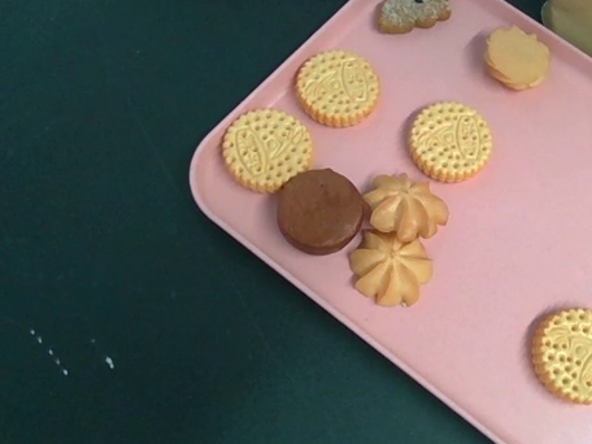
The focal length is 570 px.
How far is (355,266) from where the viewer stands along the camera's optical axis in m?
0.288

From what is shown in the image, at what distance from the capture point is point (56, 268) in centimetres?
30.7

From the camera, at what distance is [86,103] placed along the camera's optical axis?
0.342 m

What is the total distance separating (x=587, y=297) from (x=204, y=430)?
0.205 m

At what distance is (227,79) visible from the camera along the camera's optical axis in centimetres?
34.3

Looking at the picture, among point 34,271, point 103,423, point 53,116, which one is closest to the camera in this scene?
point 103,423

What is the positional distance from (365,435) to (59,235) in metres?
0.186

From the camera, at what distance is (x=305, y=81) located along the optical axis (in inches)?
12.77

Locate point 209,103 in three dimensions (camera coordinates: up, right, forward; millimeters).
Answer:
(68, -48, 337)

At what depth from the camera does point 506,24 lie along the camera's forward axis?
1.122 feet

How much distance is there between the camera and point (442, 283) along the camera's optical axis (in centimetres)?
28.7

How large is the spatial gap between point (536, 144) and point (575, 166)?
26 millimetres

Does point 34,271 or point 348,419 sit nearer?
point 348,419

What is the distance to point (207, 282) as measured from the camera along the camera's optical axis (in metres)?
0.298

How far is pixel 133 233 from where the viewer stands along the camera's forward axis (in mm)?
311

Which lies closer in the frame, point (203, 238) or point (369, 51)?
point (203, 238)

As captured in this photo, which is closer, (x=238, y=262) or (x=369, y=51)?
(x=238, y=262)

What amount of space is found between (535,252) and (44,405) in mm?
255

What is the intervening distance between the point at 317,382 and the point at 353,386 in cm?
1.8

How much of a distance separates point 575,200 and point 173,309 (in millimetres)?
224

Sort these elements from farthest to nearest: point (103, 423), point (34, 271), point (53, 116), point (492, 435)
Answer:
point (53, 116), point (34, 271), point (103, 423), point (492, 435)

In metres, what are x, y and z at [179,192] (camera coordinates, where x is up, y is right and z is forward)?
(0.015, -0.061, 0.318)

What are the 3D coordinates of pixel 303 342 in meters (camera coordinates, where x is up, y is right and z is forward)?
(-0.060, 0.004, 0.284)
